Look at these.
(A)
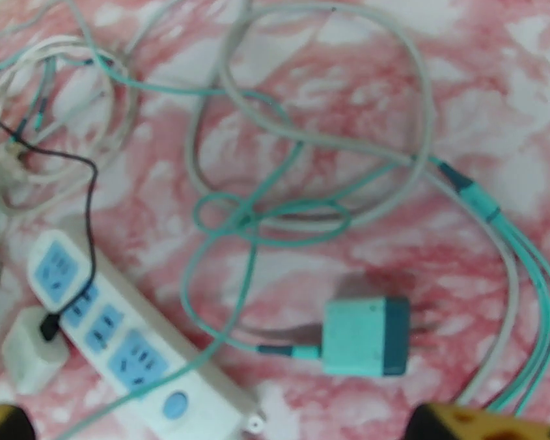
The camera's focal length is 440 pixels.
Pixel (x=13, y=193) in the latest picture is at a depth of 33 cm.
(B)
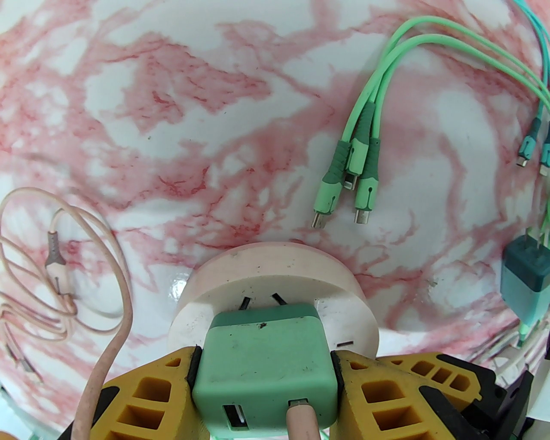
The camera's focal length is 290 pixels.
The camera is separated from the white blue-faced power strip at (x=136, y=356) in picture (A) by 24 cm.
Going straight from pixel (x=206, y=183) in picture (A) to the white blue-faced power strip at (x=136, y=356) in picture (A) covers 12 cm.
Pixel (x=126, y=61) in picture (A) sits 32 cm from the camera.
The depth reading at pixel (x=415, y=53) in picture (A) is 24 cm.
